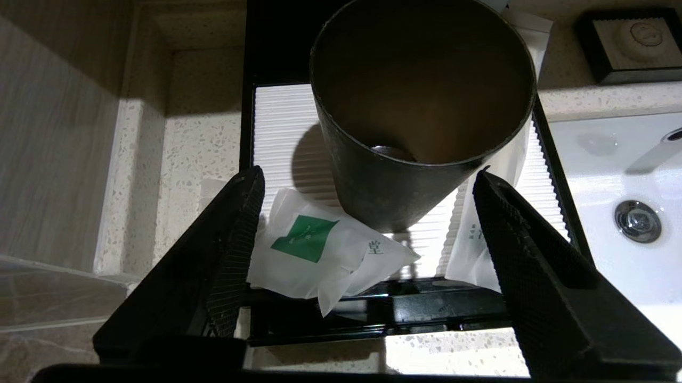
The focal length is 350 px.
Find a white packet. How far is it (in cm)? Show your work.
Location: (323, 257)
Edges: (315, 296), (351, 217)
Span in pixels = sqrt((351 - 315)^2 + (296 - 217)^2) = 87 px
Real span: about 4.6 cm
Distance = focal length * real span / span in pixels = 350 * 4.6 / 87 = 18.5 cm
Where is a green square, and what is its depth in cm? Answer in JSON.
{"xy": [301, 243], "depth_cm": 18.7}
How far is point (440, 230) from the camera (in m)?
0.22
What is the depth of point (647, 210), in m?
0.44
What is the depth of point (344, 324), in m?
0.21
